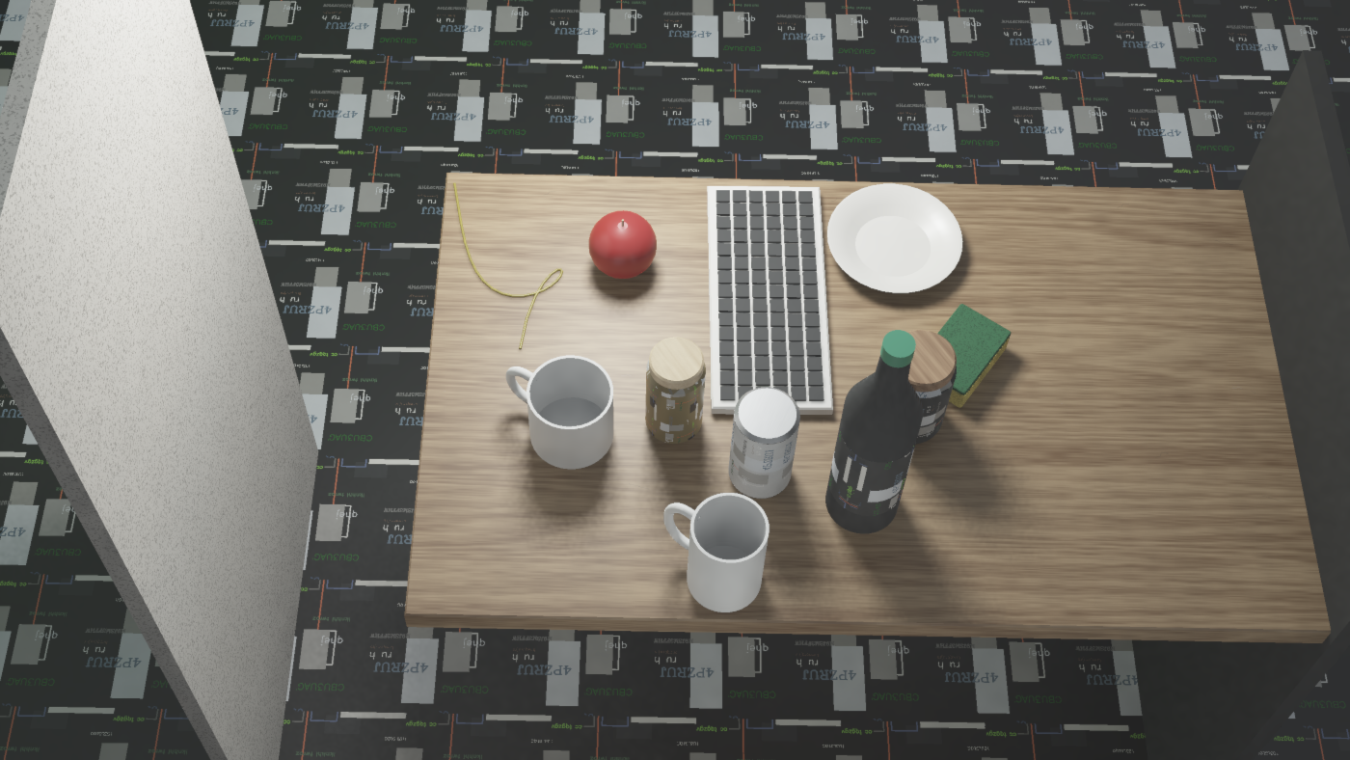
Input: depth from camera for the mug seen at (x=723, y=538)
Answer in meters. Answer in JSON.
Output: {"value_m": 1.83}
Input: Which of these two is further from the camera: the bottle seen at (x=876, y=442), the point at (x=732, y=173)? Answer in JSON.
Output: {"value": "point at (x=732, y=173)"}
Input: what is the distance from camera to the point at (x=722, y=279) minus the distance to the point at (x=57, y=416)
Answer in meters. Answer in JSON.
Output: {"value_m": 0.53}
Input: Which is the more faraway one, the jar seen at (x=675, y=390) or the point at (x=742, y=644)? Answer in JSON.
Output: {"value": "point at (x=742, y=644)"}
Input: Find the depth of the point at (x=622, y=254). Answer in meters. Answer in JSON.
Output: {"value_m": 1.97}
Input: Camera-wise, the point at (x=9, y=411) or the point at (x=1028, y=29), which is closer? Answer in JSON.
Output: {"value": "point at (x=9, y=411)"}
